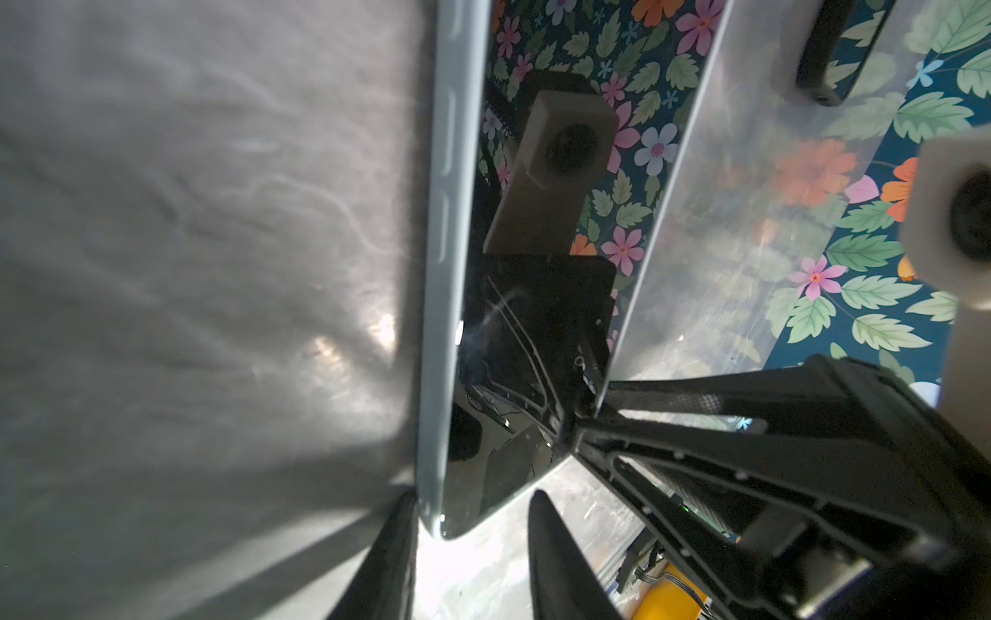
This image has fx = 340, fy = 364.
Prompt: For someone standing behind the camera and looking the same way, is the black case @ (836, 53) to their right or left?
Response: Right

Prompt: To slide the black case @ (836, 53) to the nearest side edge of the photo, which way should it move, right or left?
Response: Right

